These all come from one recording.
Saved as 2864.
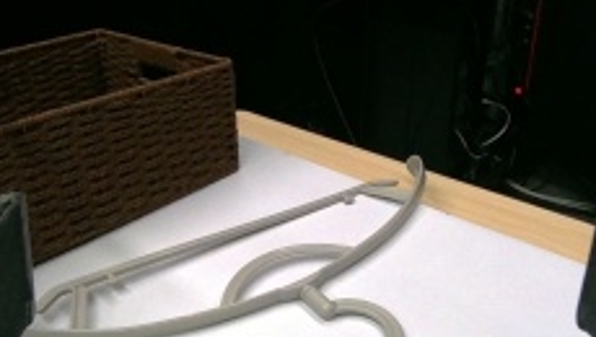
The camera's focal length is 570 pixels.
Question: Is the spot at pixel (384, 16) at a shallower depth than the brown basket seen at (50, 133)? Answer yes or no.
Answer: No

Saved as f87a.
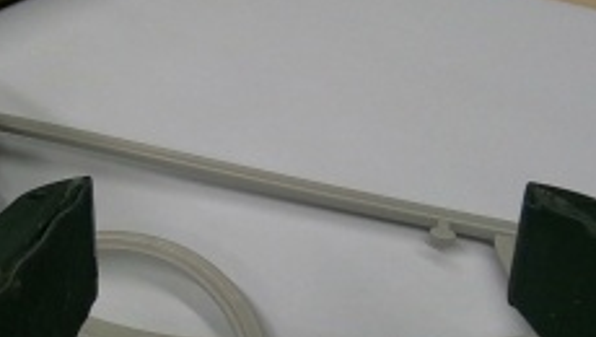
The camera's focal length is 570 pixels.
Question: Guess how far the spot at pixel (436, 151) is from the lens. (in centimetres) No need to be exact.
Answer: 29

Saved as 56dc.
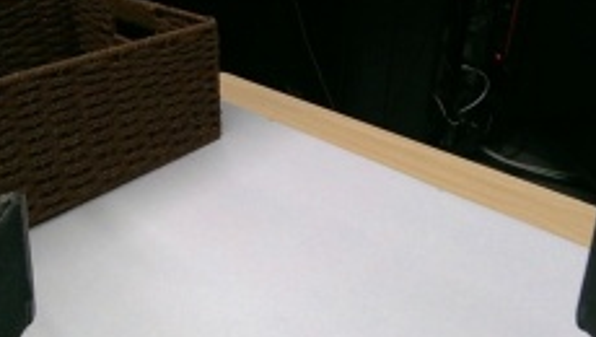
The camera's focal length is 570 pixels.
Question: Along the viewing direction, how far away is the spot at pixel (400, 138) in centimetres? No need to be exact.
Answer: 60

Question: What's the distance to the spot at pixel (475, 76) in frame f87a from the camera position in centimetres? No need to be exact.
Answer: 34

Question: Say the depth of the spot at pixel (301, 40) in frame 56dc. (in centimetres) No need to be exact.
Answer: 152

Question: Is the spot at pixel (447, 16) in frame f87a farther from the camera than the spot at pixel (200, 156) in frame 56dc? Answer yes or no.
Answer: No

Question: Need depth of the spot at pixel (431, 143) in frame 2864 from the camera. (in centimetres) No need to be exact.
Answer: 170

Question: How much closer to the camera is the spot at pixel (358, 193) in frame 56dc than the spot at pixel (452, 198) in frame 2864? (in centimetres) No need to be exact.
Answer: 9

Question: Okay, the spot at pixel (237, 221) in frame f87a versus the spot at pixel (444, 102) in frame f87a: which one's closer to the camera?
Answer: spot at pixel (237, 221) in frame f87a

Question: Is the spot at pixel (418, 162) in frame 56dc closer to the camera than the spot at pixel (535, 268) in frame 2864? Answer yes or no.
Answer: No

